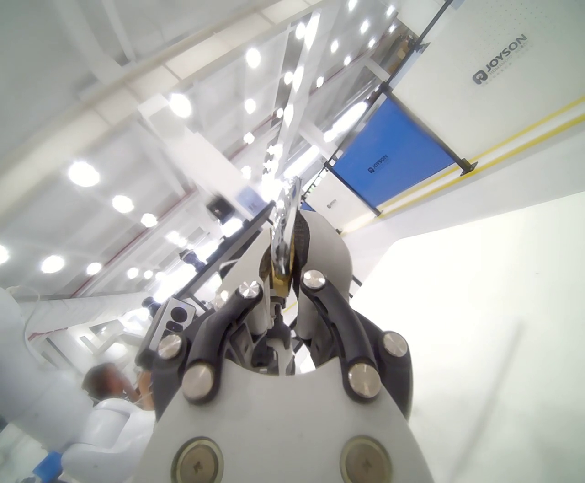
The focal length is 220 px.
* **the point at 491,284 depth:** 1 foot
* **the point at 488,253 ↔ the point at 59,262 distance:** 21 feet
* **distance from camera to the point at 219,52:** 10 feet
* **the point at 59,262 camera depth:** 14 feet
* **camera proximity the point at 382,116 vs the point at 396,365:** the point at 396,365
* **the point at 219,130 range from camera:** 15 feet
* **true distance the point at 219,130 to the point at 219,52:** 6 feet
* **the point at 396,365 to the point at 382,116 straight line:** 9 feet
